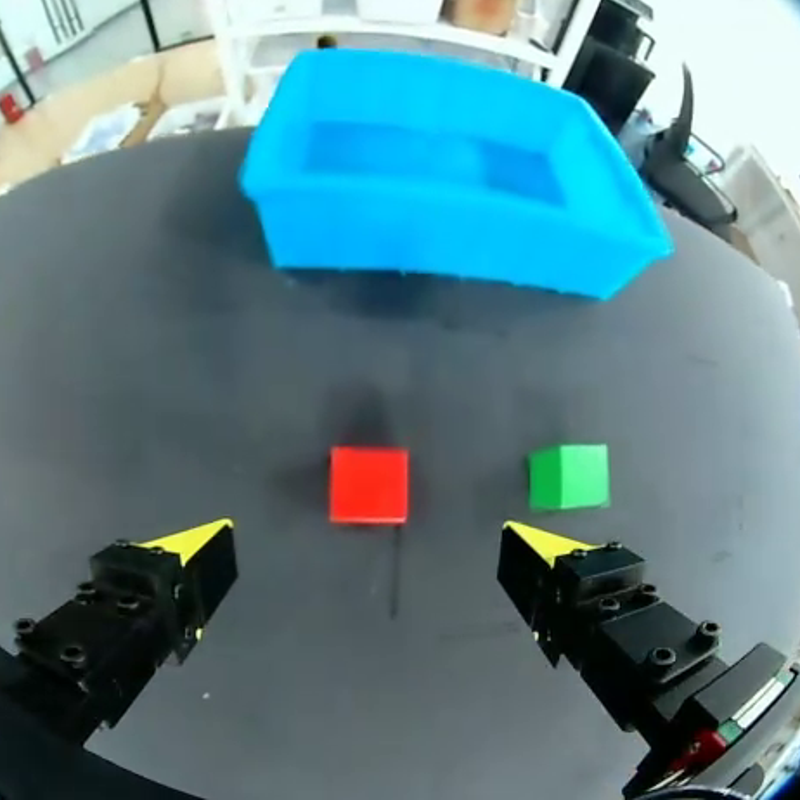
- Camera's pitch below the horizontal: 73°
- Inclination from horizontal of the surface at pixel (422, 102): 86°
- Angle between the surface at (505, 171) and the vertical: 87°
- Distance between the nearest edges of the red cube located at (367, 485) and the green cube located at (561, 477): 2.7 inches
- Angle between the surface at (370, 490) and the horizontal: 1°
